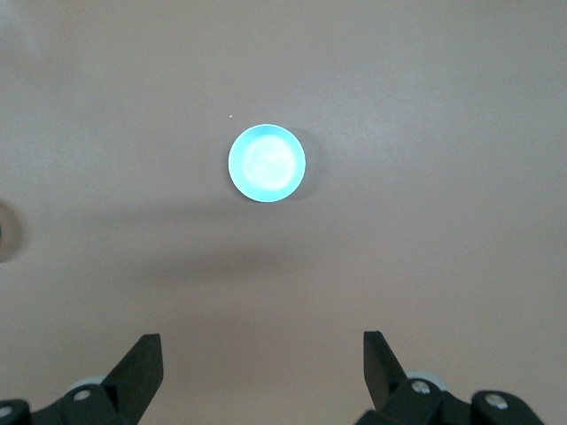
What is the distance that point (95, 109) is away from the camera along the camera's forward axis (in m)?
0.572

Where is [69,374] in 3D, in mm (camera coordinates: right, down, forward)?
(-412, 306, 647)

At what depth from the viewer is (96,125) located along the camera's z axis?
576mm

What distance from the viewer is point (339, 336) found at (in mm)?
614

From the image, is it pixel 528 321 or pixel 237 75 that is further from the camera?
pixel 528 321

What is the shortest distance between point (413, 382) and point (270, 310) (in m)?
0.524

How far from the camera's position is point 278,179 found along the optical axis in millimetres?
575

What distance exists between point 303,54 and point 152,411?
70.3cm

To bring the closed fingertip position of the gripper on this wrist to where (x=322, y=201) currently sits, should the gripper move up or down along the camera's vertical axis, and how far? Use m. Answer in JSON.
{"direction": "up", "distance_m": 0.081}

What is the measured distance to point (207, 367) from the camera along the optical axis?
633mm

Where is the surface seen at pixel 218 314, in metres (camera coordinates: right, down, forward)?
(-0.122, 0.182, 0.618)

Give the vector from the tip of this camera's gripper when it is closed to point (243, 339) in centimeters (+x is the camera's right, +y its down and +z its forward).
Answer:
(-6.7, 16.9, 45.9)

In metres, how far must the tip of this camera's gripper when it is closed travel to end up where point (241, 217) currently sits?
0.434

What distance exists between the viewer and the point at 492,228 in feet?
1.887

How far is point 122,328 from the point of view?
0.628 m

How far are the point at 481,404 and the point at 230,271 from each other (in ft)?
1.753

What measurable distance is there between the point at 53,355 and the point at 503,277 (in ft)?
2.731

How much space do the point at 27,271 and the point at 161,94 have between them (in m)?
0.407

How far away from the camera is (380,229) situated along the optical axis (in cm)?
58.3

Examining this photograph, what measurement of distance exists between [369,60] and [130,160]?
1.407 feet

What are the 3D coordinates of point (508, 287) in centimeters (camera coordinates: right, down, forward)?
(38.5, 12.7, 58.9)

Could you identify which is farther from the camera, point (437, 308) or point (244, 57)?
point (437, 308)

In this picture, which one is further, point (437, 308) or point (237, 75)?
point (437, 308)

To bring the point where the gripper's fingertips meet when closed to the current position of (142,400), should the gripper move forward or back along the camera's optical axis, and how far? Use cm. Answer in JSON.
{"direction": "back", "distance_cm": 3.4}

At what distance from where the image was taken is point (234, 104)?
562mm
